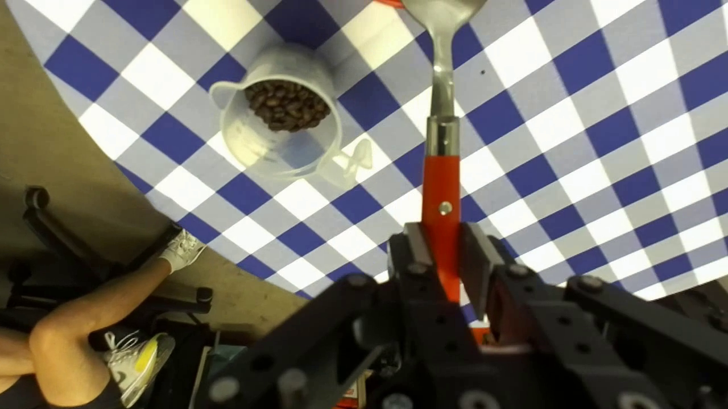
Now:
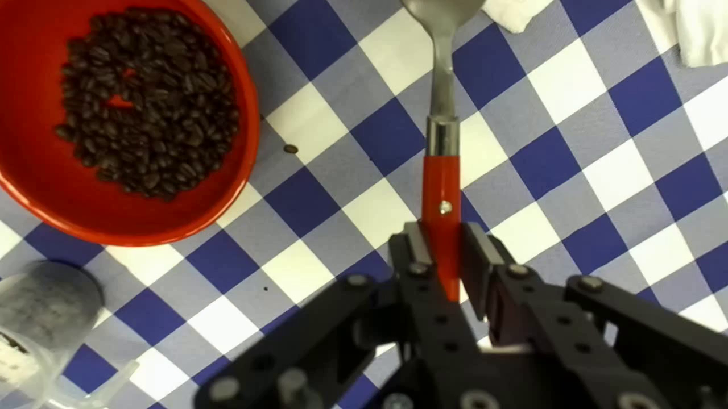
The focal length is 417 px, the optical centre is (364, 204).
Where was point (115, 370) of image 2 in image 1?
[324, 154]
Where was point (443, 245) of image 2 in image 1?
on the gripper
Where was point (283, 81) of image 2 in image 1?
out of view
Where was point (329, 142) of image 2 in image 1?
out of view
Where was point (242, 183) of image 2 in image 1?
out of view
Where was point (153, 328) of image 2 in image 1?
[367, 113]
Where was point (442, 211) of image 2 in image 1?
moved
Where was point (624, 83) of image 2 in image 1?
out of view
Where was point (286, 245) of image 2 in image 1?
[512, 27]
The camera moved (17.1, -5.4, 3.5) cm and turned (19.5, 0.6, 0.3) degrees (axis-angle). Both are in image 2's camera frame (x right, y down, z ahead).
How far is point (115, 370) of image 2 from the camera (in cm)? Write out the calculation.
In image 1: (324, 154)
Lens distortion: small
Without the rotation = (324, 154) rotated by (-19.5, -0.6, -0.3) degrees = (319, 298)
Parallax in x = 319 − 115 = 204 px
Pixels from centre = 319 − 364 = -45 px
Depth = (focal length × move right − pixels from centre × move ahead) / parallax = (417 × 17.1 − (-45) × 3.5) / 204 = (7130.7 − (-157.5)) / 204 = 7288.2 / 204 = 35.7 cm
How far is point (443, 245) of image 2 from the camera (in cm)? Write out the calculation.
In image 1: it moves with the camera, so can't triangulate
Depth ≈ 16.0 cm
